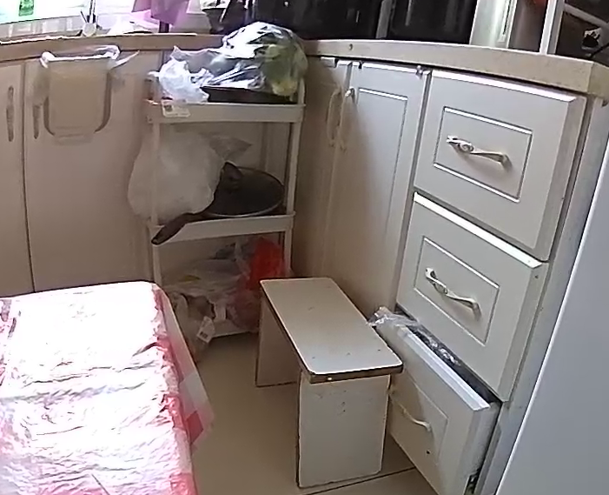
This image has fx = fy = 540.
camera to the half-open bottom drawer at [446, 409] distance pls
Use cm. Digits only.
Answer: 70.9
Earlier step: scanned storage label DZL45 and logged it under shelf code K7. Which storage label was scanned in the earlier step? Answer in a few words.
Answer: Label DZL45
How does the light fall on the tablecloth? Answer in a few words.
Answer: Very bright, partly washed out
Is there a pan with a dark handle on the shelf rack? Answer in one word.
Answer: Yes
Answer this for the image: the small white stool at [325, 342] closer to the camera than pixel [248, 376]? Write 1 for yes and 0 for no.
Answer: 1
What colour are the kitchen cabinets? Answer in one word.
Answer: White
